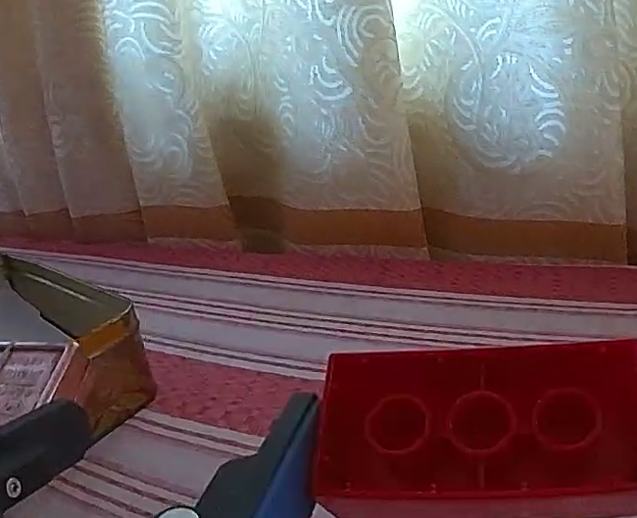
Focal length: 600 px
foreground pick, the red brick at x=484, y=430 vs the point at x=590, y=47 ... the red brick at x=484, y=430
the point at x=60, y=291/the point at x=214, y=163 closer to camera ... the point at x=60, y=291
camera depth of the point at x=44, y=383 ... 17 cm
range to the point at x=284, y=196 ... 49 cm
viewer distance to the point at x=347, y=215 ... 47 cm
